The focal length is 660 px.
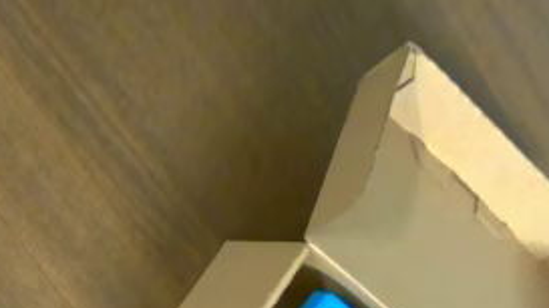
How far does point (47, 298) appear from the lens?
14.07 inches

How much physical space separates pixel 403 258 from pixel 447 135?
0.10 metres

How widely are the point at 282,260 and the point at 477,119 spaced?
15.9 centimetres

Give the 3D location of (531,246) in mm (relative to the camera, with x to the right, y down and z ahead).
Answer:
(168, 63, 460)

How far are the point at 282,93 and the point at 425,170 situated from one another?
102 millimetres

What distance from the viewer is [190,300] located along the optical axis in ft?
1.27

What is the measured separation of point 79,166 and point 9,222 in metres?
0.05

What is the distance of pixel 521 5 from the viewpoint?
0.54 meters

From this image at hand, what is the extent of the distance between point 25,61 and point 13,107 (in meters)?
0.03

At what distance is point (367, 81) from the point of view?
417 millimetres

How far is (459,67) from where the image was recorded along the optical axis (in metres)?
0.51

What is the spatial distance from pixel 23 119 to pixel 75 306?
0.11 meters

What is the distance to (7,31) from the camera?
1.208 feet

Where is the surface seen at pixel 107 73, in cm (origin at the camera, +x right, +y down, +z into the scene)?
(-10.1, -4.9, 39.2)

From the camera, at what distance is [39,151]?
0.37 m

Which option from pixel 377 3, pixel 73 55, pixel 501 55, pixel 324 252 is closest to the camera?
pixel 324 252

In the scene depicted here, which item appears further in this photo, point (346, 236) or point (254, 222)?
point (254, 222)

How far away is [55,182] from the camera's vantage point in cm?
36.9

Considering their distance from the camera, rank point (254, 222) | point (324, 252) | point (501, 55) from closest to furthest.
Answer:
point (324, 252)
point (254, 222)
point (501, 55)

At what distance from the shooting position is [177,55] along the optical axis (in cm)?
41.3

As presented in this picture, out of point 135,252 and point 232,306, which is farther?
point 135,252

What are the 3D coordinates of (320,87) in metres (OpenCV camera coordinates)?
(0.029, -0.043, 0.456)

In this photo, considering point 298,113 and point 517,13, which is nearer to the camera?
point 298,113
